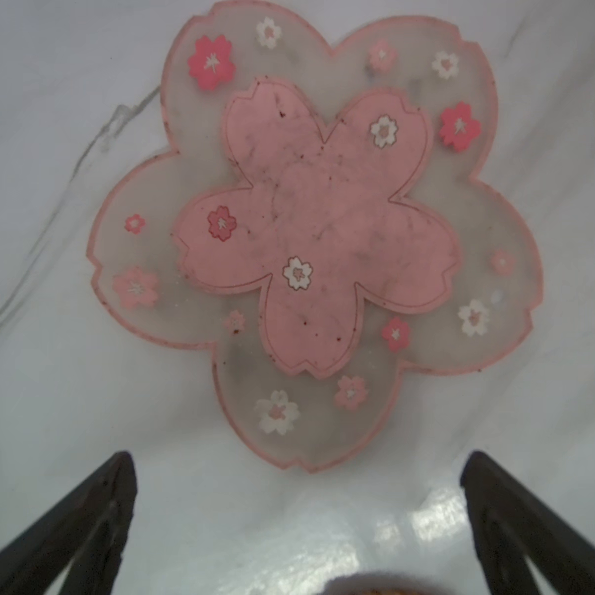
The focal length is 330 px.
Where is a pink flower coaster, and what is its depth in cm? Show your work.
Pixel: (313, 244)
Opposite edges: (130, 330), (494, 90)
Span in pixels = sqrt((494 - 130)^2 + (330 - 90)^2) = 436 px
Physical span: about 15.3 cm
Distance = focal length * physical span / span in pixels = 330 * 15.3 / 436 = 11.6 cm
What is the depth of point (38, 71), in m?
0.12
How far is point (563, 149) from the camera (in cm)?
11.8
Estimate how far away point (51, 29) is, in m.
0.12
